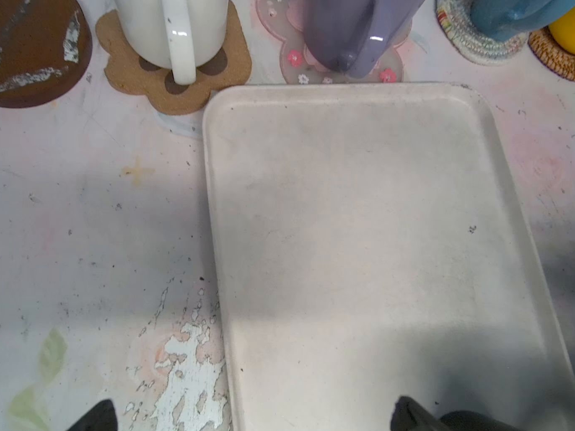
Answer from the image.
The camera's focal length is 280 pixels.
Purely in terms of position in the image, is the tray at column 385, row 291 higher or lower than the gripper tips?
higher

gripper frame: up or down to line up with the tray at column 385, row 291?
down

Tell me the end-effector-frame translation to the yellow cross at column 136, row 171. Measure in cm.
left by 8.7 cm, up by 3.9 cm, forward by 15.5 cm

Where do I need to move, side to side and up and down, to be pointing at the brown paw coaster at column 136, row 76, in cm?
left by 9.0 cm, up by 9.9 cm

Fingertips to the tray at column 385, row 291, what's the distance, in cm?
17.0 cm

